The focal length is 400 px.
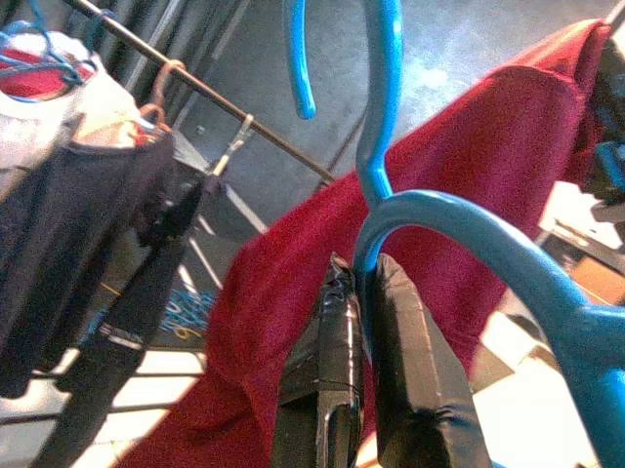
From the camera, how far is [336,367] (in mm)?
68

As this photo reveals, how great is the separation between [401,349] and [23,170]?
55.1 centimetres

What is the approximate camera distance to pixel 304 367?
0.071 metres

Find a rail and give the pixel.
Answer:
[218,98]

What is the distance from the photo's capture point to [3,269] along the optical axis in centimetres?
47.3

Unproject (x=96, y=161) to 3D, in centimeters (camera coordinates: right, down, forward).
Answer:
(-28.0, -9.0, 50.2)

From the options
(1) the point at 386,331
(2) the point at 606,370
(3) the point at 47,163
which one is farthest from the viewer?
(3) the point at 47,163

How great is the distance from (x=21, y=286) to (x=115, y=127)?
0.248 metres

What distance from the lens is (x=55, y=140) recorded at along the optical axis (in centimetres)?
49.3

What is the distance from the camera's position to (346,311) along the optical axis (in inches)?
3.14

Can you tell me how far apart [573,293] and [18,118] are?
1.814 ft

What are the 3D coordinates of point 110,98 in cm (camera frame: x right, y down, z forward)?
(-29.5, -19.2, 56.6)

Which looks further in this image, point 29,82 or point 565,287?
point 29,82

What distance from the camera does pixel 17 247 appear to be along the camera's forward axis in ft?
1.540

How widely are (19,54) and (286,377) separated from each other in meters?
0.582

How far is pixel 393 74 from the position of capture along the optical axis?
8.2 centimetres

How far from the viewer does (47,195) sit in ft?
1.537

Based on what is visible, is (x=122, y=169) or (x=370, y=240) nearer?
(x=370, y=240)
